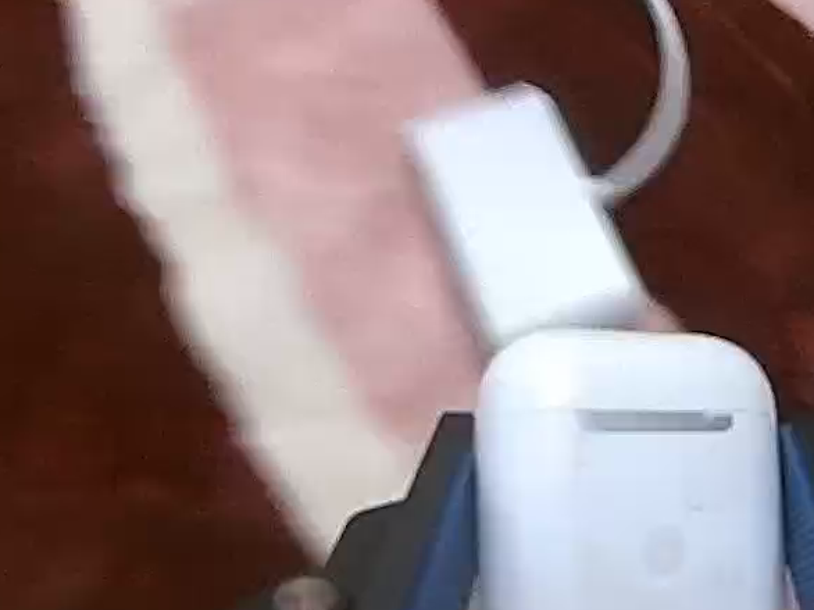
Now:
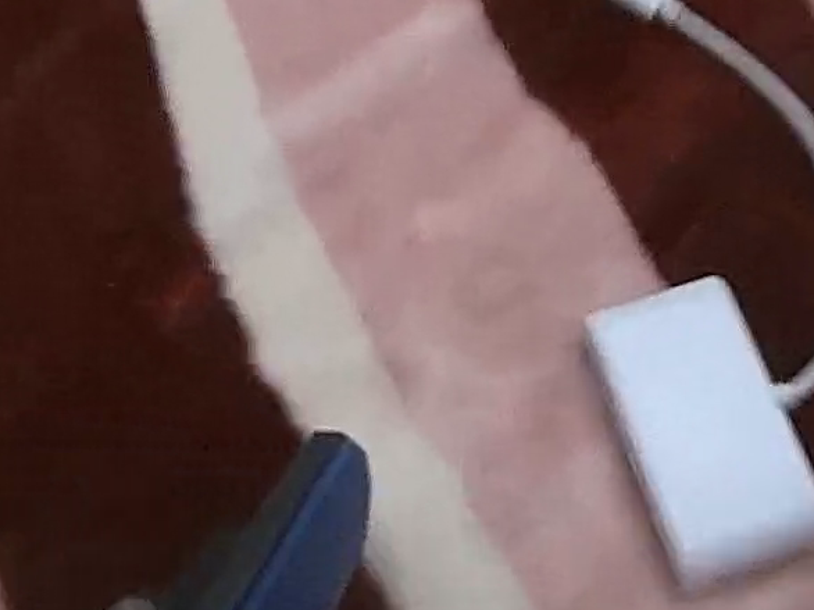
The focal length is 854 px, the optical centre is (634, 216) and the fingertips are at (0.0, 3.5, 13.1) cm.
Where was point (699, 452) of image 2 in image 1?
[514, 242]
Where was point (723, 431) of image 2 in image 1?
[538, 224]
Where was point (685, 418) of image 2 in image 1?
[501, 212]
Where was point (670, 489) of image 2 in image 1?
[485, 277]
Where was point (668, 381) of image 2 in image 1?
[485, 178]
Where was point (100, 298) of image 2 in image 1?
out of view
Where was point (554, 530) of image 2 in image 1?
[382, 323]
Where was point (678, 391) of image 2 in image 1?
[495, 187]
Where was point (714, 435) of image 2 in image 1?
[529, 227]
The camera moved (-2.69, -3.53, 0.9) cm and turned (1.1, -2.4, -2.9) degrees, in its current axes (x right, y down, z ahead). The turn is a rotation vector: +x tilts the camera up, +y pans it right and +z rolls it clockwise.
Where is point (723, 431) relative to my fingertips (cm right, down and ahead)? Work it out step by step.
In image 1: (538, 224)
Lens distortion: small
Corrected for the turn = (538, 224) rotated by (-1.1, 2.4, 2.9) degrees = (573, 236)
Shift in y = 236 − 431 = -195 px
Pixels from centre = 236 − 216 = 20 px
Depth = (focal length × move down − pixels from centre × move ahead) / shift = (854 × (-3.53) − 20 × 0.9) / (-195) = (-3014.62 − 18) / (-195) = -3032.62 / (-195) = 15.6 cm
Right of the camera = (x − centre x) × depth / focal length = (723 − 634) × 15.6 / 854 = 1.6 cm
Down from the camera = (y − centre y) × depth / focal length = (431 − 216) × 15.6 / 854 = 3.9 cm
Offset = (right, down, depth) − fingertips = (1.6, 3.9, 15.6) − (0.0, 3.5, 13.1) = (1.6, 0.4, 2.5) cm
Between the fingers? no
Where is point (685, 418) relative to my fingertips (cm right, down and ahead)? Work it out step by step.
In image 1: (501, 212)
Lens distortion: small
Corrected for the turn = (501, 212) rotated by (-1.1, 2.4, 2.9) degrees = (537, 223)
Shift in y = 223 − 418 = -195 px
Pixels from centre = 223 − 216 = 7 px
Depth = (focal length × move down − pixels from centre × move ahead) / shift = (854 × (-3.53) − 7 × 0.9) / (-195) = (-3014.62 − 6.3) / (-195) = -3020.92 / (-195) = 15.5 cm
Right of the camera = (x − centre x) × depth / focal length = (685 − 634) × 15.5 / 854 = 0.9 cm
Down from the camera = (y − centre y) × depth / focal length = (418 − 216) × 15.5 / 854 = 3.7 cm
Offset = (right, down, depth) − fingertips = (0.9, 3.7, 15.5) − (0.0, 3.5, 13.1) = (0.9, 0.2, 2.4) cm
Between the fingers? no
